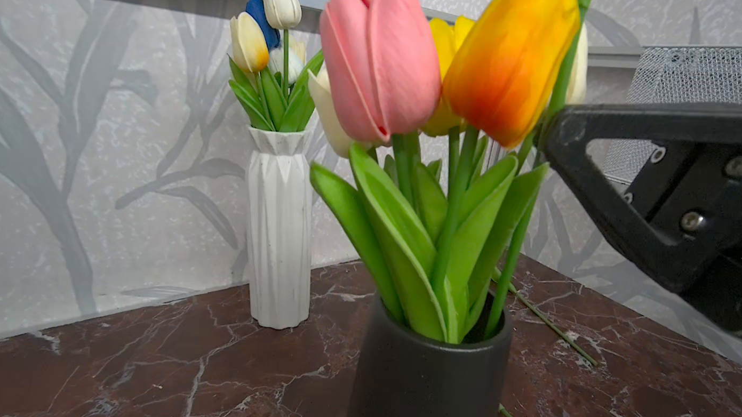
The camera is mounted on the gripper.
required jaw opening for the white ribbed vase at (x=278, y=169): 7.7 cm
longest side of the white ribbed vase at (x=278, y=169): 23.6 cm
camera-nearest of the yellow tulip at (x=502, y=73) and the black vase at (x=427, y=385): the yellow tulip
